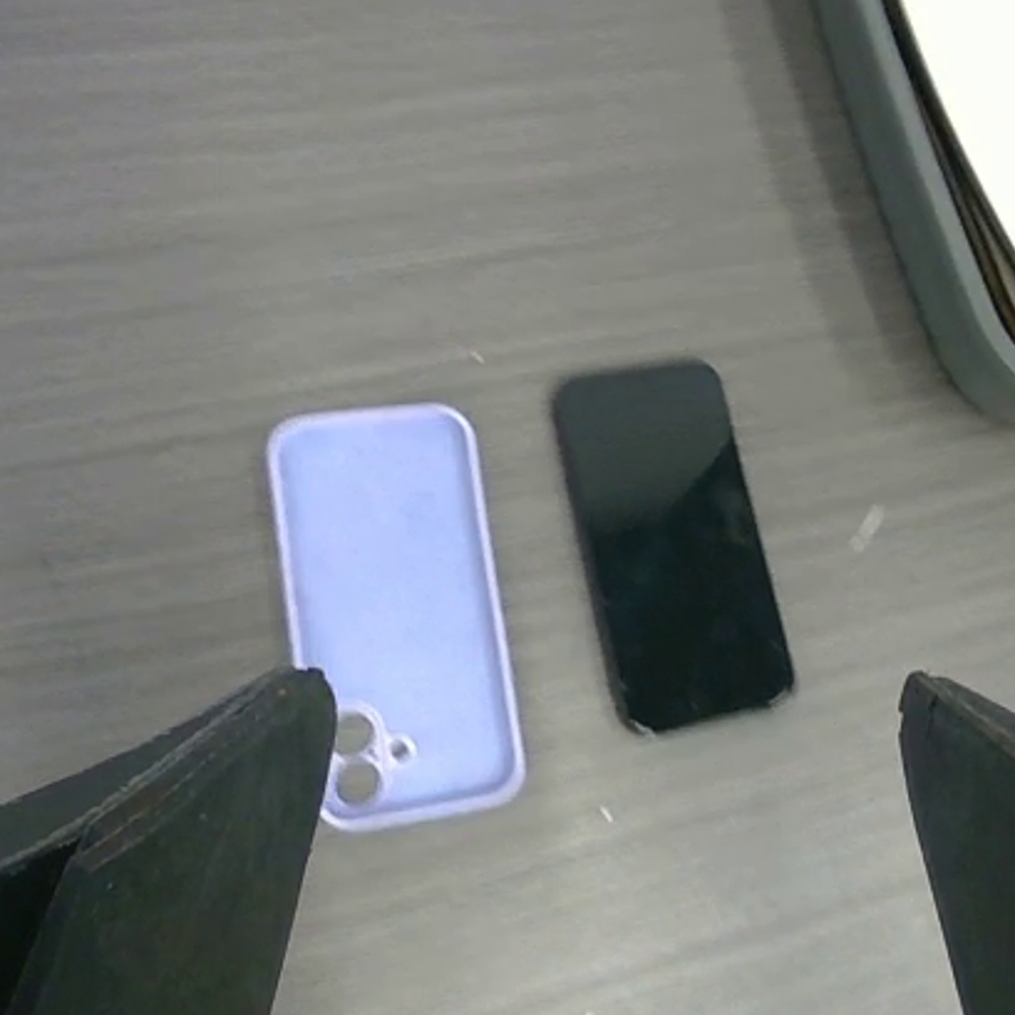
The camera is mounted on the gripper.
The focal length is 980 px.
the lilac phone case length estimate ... 16 centimetres
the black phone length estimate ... 14 centimetres
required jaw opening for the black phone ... 7 centimetres
